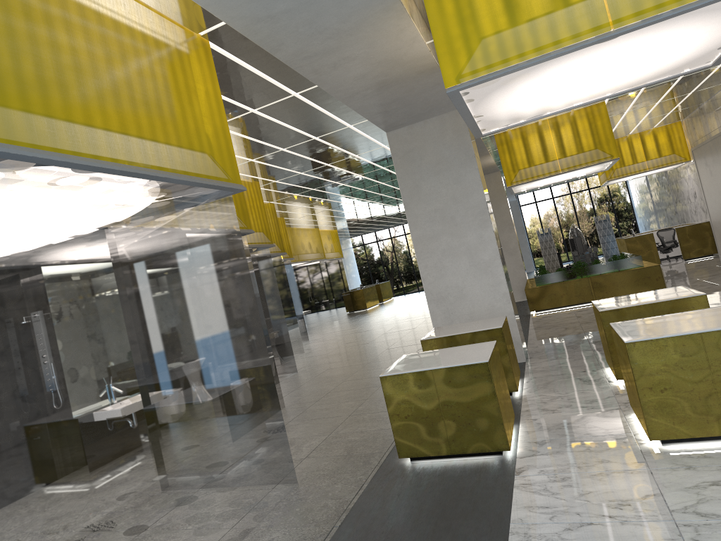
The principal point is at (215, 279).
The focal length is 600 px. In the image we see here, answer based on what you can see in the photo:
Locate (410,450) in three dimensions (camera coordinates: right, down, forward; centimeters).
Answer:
(242, 211, 743)

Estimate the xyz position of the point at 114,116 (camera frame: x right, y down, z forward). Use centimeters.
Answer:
(-95, -155, 573)

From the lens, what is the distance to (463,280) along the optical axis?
498 inches

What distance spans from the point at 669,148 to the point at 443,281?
2042 cm

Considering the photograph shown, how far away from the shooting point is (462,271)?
12.6 m

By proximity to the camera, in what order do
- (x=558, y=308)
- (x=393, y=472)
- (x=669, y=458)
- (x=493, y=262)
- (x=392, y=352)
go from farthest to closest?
(x=558, y=308) > (x=392, y=352) > (x=493, y=262) > (x=393, y=472) > (x=669, y=458)

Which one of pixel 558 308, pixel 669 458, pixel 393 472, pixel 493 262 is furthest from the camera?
pixel 558 308

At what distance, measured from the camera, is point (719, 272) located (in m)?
19.5

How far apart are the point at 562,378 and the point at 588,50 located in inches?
238

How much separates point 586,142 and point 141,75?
55.5 ft

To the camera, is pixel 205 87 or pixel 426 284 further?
pixel 426 284

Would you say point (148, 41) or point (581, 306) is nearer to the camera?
point (148, 41)

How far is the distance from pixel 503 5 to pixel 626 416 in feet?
17.0

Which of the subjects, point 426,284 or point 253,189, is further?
point 253,189

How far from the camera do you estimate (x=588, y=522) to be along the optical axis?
5.04 metres

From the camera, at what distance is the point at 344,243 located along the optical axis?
5134 cm

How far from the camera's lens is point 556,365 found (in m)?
11.2

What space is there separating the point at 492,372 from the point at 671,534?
103 inches

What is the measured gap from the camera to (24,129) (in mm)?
4633

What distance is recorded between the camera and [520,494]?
5879 mm

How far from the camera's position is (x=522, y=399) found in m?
9.42

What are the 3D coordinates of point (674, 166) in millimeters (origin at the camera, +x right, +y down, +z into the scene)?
(20631, -5067, 26945)

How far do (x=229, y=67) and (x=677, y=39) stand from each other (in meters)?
5.43
